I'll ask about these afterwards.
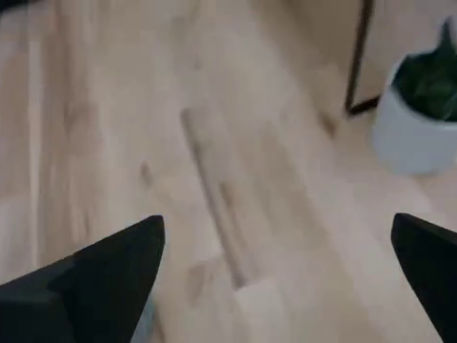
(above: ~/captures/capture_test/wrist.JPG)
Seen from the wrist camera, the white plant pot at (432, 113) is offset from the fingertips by 11.1 cm to the right.
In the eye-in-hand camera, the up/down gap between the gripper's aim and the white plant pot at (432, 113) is 2.1 cm up.
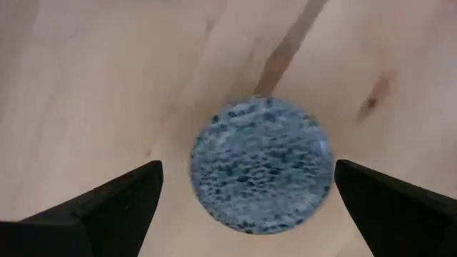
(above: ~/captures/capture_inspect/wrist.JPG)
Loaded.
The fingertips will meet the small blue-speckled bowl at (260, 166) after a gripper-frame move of 0.2 cm to the right, 1.0 cm up and 1.3 cm back.
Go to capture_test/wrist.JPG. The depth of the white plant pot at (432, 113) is 20.2 cm.
